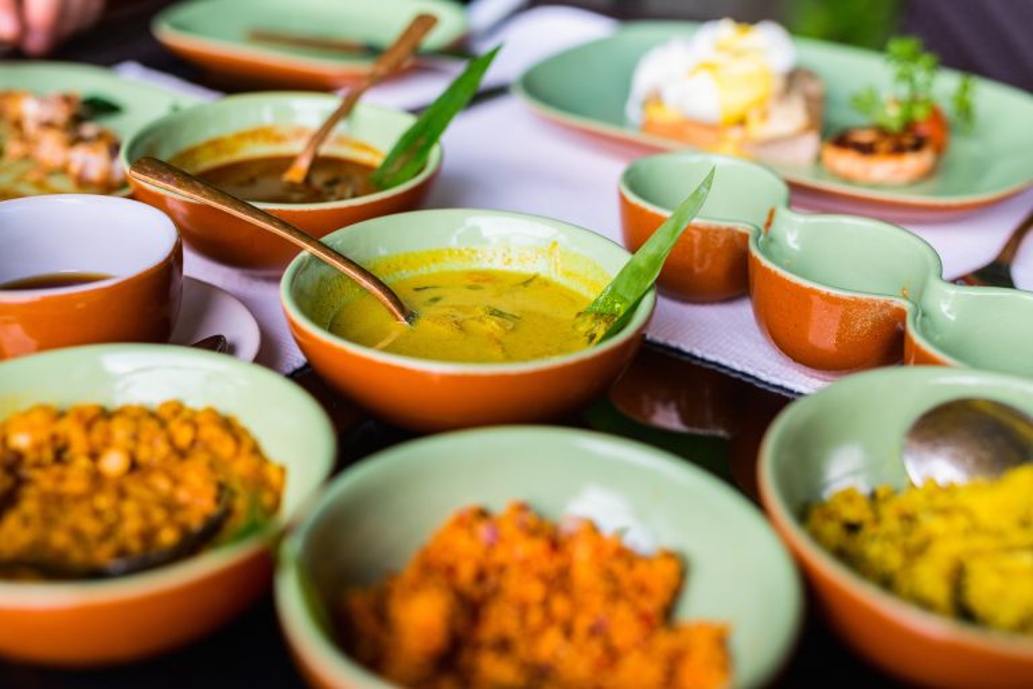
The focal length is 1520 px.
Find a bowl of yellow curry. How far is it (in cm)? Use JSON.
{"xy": [463, 316], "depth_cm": 52.4}
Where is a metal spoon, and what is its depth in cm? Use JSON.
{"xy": [266, 222], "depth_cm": 52.2}
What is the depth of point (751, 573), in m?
0.412
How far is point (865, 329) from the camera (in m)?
0.512
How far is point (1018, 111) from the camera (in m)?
0.737
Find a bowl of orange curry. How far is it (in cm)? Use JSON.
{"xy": [261, 162], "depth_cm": 63.9}
